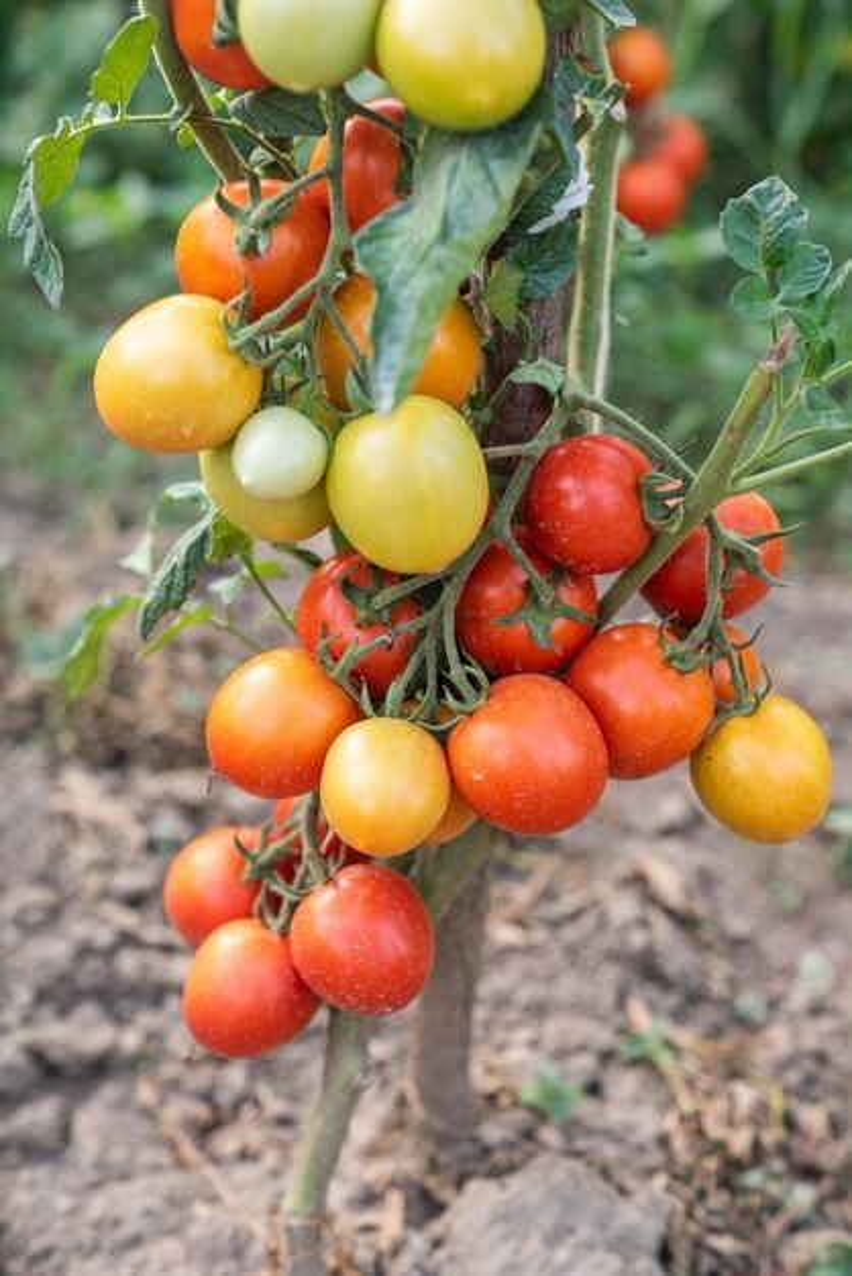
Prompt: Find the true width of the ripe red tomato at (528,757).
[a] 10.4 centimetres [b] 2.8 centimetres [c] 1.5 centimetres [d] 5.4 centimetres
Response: [d]

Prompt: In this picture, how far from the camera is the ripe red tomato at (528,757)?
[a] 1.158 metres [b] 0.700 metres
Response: [b]

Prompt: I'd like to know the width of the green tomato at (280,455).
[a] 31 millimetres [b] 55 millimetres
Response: [a]

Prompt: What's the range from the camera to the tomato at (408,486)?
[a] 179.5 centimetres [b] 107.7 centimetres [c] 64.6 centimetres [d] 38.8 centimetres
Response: [c]

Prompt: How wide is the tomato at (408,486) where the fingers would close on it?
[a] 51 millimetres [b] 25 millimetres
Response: [a]

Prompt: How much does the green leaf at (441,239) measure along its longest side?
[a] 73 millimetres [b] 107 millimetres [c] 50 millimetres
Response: [b]

